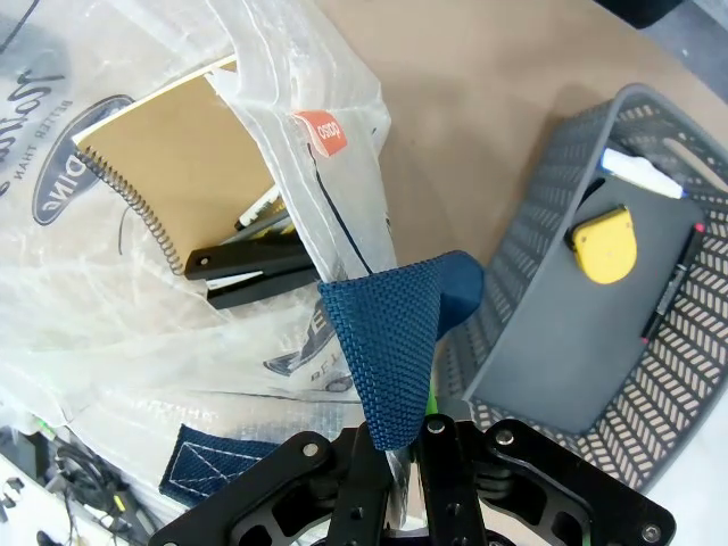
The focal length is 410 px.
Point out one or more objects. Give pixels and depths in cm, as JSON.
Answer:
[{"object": "white stick", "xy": [643, 173], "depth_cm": 31.3}, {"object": "yellow puck", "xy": [603, 246], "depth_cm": 32.7}, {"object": "dark pen", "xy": [673, 279], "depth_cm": 34.4}]

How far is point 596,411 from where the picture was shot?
38.7 cm

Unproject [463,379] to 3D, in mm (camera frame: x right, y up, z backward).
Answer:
(64, -67, -272)

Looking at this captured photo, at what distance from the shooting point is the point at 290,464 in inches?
3.55

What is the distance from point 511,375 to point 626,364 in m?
0.132

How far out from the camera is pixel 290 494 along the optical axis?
0.086 meters

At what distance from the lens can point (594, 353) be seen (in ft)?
1.219

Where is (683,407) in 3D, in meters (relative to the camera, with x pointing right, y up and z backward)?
(0.283, -0.115, -0.285)

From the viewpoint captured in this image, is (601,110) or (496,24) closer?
(601,110)

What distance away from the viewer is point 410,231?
0.356 m

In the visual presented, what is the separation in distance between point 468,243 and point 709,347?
0.818 feet

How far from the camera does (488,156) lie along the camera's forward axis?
1.107 ft

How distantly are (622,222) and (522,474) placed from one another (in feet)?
1.039

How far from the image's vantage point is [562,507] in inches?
3.01

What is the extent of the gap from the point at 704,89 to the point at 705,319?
0.784 ft

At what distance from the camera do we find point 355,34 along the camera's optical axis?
31.8 centimetres

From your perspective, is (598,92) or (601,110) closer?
(601,110)
